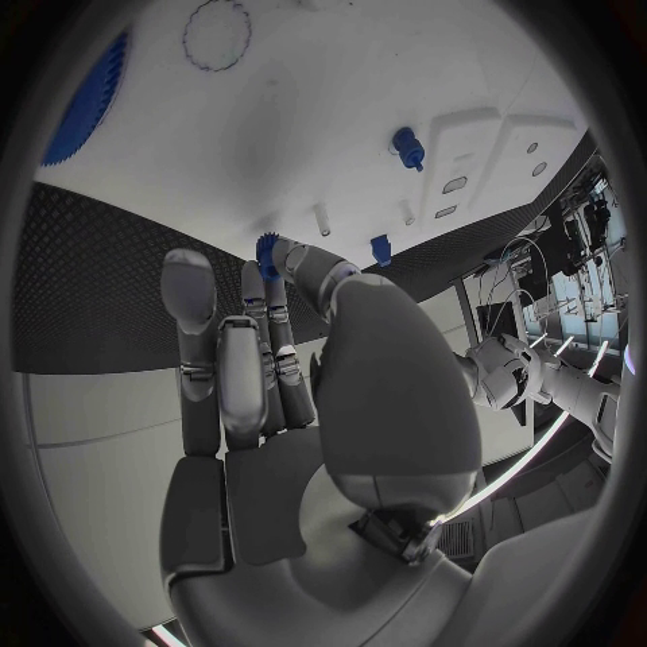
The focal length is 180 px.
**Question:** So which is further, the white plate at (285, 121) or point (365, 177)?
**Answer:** Point (365, 177) is further away.

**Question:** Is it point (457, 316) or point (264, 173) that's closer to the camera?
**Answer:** Point (264, 173).

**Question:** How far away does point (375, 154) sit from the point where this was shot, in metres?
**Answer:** It's roughly 0.094 m from the lens.

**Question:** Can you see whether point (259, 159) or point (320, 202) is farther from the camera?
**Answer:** That would be point (320, 202).

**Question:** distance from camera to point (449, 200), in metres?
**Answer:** Approximately 0.138 m.

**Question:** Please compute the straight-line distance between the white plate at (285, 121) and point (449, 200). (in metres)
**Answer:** Roughly 0.165 m.

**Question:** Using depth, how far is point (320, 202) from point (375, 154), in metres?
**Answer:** Roughly 0.049 m.

